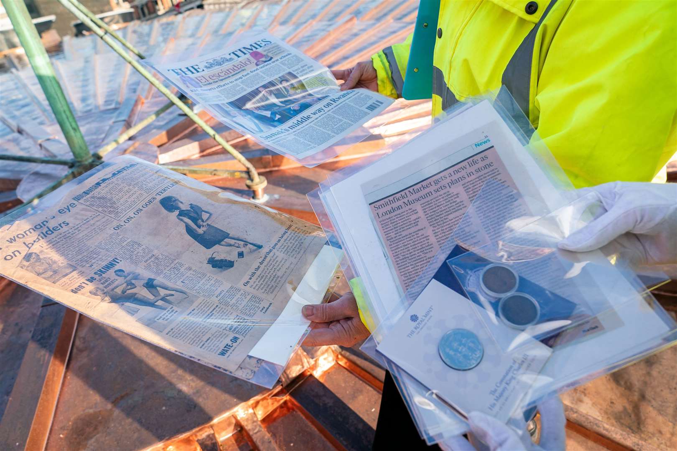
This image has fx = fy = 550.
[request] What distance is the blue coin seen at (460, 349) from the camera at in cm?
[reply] It's 46.5 centimetres away.
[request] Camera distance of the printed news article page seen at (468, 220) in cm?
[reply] It's 51.2 centimetres away.
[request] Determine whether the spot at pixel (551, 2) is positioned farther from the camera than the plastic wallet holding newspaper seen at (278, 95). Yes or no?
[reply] No
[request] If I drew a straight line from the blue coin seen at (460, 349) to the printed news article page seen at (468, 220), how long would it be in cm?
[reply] 12.2 centimetres
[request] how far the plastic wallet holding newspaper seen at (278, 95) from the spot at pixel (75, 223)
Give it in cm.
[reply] ~33.0 centimetres
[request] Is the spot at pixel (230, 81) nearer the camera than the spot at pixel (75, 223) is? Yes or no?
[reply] No
